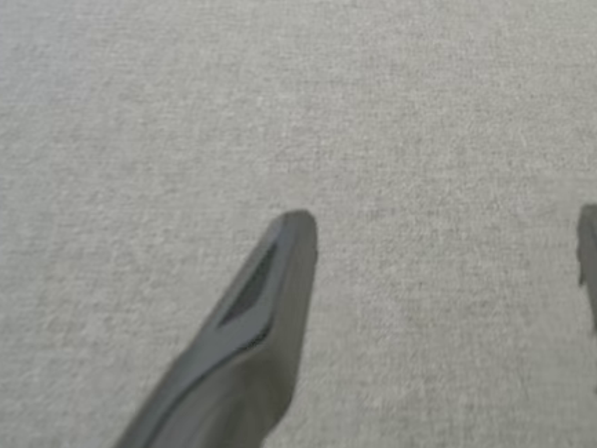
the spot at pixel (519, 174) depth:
8.8 in
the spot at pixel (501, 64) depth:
10.5 in
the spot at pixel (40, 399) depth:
7.2 in
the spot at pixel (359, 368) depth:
7.1 in
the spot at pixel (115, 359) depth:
7.4 in
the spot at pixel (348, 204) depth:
8.6 in
